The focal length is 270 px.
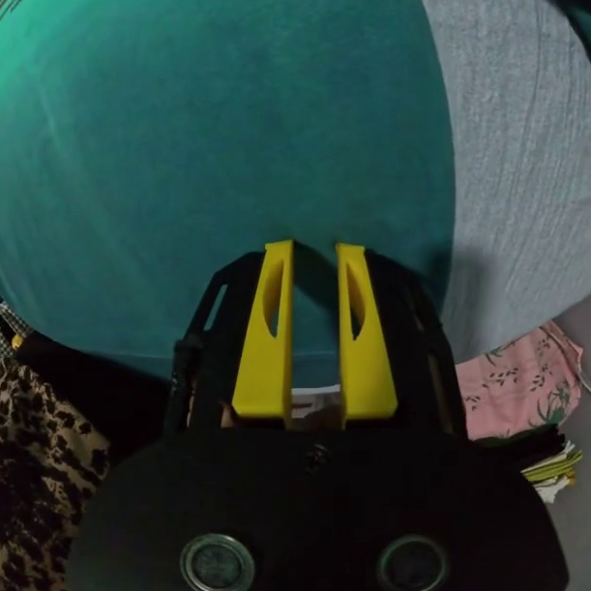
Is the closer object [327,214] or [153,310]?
[327,214]

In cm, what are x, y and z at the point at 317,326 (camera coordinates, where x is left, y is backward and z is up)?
(-1.9, -23.1, -2.7)

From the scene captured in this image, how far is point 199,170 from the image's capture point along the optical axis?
15.4 cm

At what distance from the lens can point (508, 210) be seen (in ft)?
0.483

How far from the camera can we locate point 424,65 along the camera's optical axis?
3.89 inches

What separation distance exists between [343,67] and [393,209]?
9.2cm

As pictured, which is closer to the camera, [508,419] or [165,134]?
[165,134]

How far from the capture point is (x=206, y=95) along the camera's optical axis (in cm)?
12.3

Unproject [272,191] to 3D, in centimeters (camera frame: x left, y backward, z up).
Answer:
(1.5, -15.9, 6.5)

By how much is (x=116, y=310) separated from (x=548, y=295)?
443mm

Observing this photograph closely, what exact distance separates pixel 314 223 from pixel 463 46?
0.480ft

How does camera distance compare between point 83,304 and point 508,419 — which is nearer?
point 83,304

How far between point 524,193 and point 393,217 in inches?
4.08

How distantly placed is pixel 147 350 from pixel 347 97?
1.038 ft

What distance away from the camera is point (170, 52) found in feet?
0.345

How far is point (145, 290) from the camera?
22.8cm

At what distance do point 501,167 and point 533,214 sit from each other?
53 millimetres

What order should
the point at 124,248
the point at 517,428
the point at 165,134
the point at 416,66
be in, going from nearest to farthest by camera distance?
the point at 416,66 < the point at 165,134 < the point at 124,248 < the point at 517,428

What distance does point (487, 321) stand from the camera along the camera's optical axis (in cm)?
22.0

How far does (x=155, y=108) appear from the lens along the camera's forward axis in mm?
128

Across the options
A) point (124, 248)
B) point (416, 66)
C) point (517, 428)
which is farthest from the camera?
point (517, 428)

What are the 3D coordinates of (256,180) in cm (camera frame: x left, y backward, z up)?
(2.5, -15.6, 7.1)

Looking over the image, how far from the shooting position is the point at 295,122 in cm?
13.1
